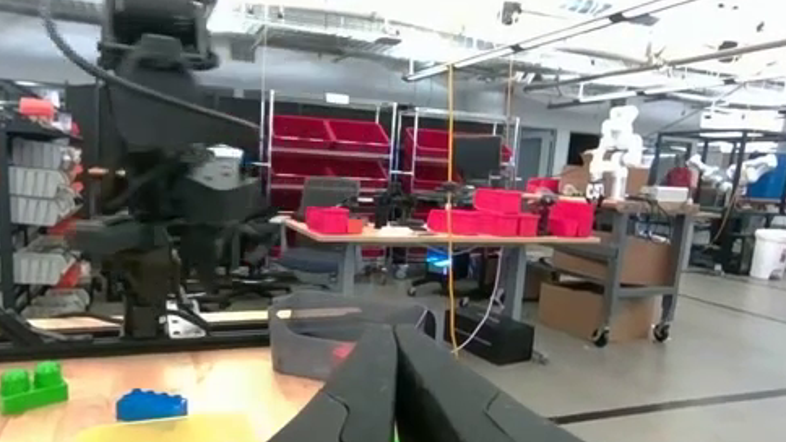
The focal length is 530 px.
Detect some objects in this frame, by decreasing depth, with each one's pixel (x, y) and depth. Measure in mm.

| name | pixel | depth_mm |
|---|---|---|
| red plastic bin | [348, 135] | 3968 |
| red plastic bin | [288, 130] | 3833 |
| cardboard box | [575, 309] | 3556 |
| cardboard box | [645, 262] | 3435 |
| office chair | [310, 262] | 3391 |
| wheeled workbench | [619, 215] | 3248 |
| red plastic bin | [528, 223] | 2869 |
| red plastic bin | [496, 200] | 2847 |
| red plastic bin | [500, 225] | 2836 |
| red plastic bin | [463, 223] | 2812 |
| red plastic bin | [322, 220] | 2594 |
| gray plastic bin | [310, 332] | 779 |
| blue toy block | [138, 403] | 523 |

